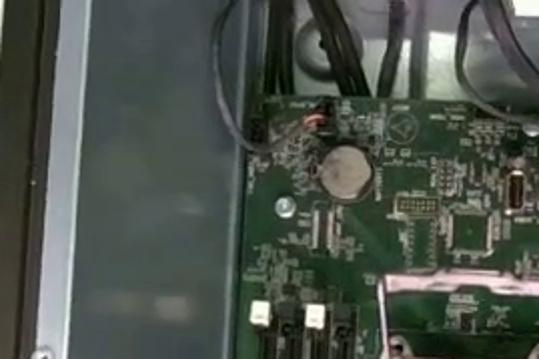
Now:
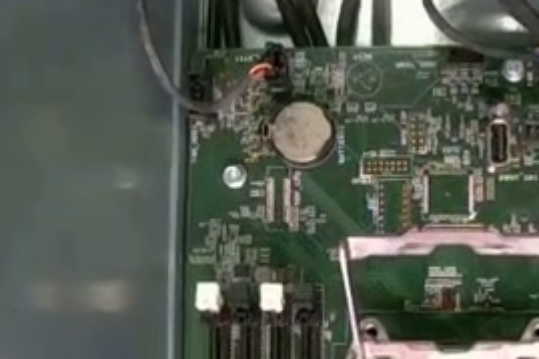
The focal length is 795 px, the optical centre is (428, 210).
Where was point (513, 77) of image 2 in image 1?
[532, 132]
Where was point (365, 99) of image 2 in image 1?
[401, 145]
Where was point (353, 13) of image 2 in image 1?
[393, 65]
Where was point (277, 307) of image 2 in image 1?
[319, 325]
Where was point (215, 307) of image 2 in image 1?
[266, 322]
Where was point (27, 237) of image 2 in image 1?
[131, 271]
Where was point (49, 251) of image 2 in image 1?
[144, 281]
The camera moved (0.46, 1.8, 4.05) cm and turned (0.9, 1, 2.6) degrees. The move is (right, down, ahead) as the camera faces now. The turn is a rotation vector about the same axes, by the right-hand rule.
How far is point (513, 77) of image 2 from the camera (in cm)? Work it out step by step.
Same point in image 1: (532, 132)
Lens distortion: small
Without the rotation = (532, 132) rotated by (-0.9, -1, -2.6) degrees = (514, 140)
Disparity in y = 140 - 77 = 63 px
Pixels from centre = 140 - 210 = -70 px
Depth = (focal length * move down - pixels from centre * move ahead) / disparity = (795 * 1.8 - (-70) * 4.05) / 63 = (1431 - (-283.5)) / 63 = 1714.5 / 63 = 27.2 cm
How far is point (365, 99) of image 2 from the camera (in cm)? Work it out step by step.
Same point in image 1: (401, 145)
Lens distortion: small
Without the rotation = (401, 145) rotated by (-0.9, -1, -2.6) degrees = (385, 159)
Disparity in y = 159 - 99 = 60 px
Pixels from centre = 159 - 210 = -51 px
Depth = (focal length * move down - pixels from centre * move ahead) / disparity = (795 * 1.8 - (-51) * 4.05) / 60 = (1431 - (-206.55)) / 60 = 1637.55 / 60 = 27.3 cm
